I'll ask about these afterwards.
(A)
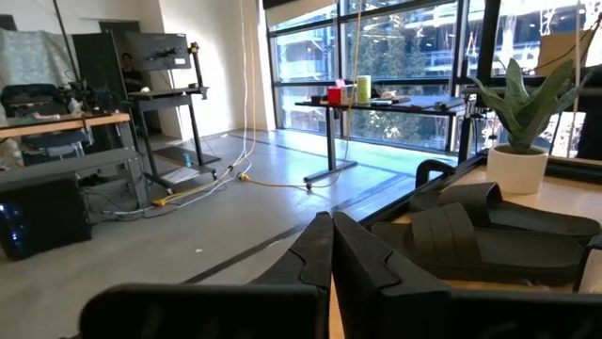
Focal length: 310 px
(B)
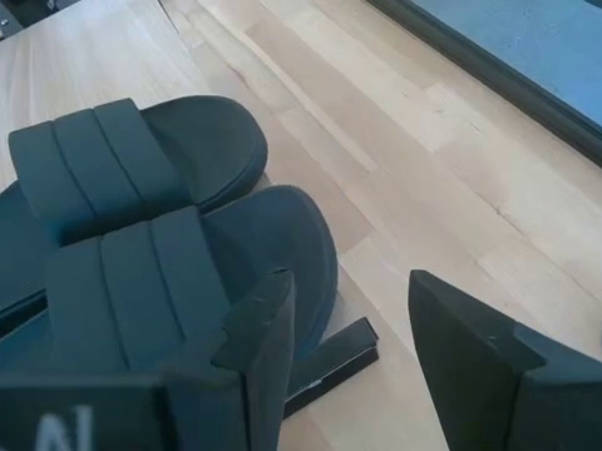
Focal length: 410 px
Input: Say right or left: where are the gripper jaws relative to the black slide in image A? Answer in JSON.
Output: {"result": "left"}
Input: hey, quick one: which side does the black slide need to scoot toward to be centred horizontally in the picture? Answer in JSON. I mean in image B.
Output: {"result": "right"}
